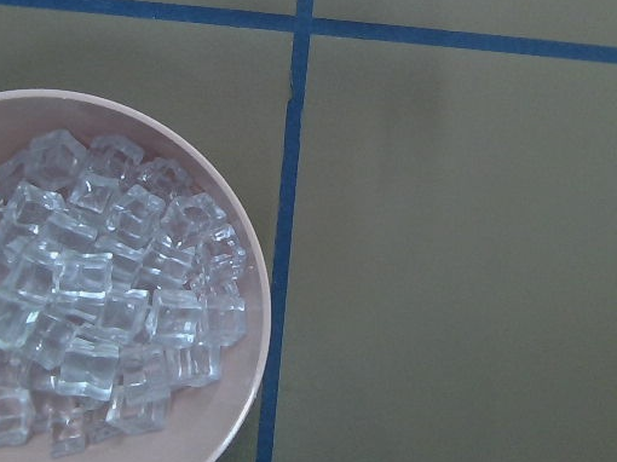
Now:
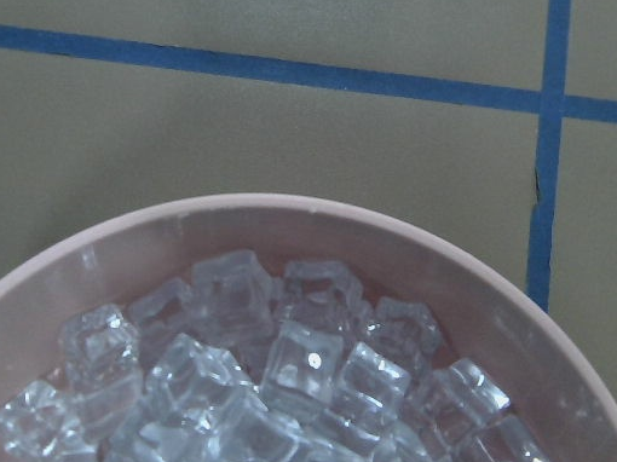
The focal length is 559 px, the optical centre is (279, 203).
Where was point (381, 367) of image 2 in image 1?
[149, 198]
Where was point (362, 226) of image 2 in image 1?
[97, 106]
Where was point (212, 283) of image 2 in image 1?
[42, 150]
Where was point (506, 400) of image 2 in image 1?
[224, 215]
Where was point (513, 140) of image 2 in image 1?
[274, 52]
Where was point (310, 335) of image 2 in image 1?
[98, 179]
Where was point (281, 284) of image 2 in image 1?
[88, 152]
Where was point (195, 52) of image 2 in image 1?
out of view
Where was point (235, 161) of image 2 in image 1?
[78, 72]
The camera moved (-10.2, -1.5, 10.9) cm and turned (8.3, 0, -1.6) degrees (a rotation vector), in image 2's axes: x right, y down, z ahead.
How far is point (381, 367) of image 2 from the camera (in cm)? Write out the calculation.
Same point in image 1: (149, 198)
Lens distortion: small
With the camera's turn undone = (149, 198) rotated by (-8.3, 0, 1.6) degrees = (147, 276)
Disparity in x = 147 - 381 = -234 px
Pixels from centre = 147 - 279 = -132 px
Depth = (focal length * move right - pixels from centre * move ahead) / disparity = (559 * (-10.2) - (-132) * 10.9) / (-234) = (-5701.8 - (-1438.8)) / (-234) = -4263 / (-234) = 18.2 cm
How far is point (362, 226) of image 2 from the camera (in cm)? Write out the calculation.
Same point in image 1: (97, 106)
Lens distortion: small
With the camera's turn undone = (97, 106) rotated by (-8.3, 0, 1.6) degrees = (101, 183)
Disparity in x = 101 - 362 = -261 px
Pixels from centre = 101 - 279 = -178 px
Depth = (focal length * move right - pixels from centre * move ahead) / disparity = (559 * (-10.2) - (-178) * 10.9) / (-261) = (-5701.8 - (-1940.2)) / (-261) = -3761.6 / (-261) = 14.4 cm
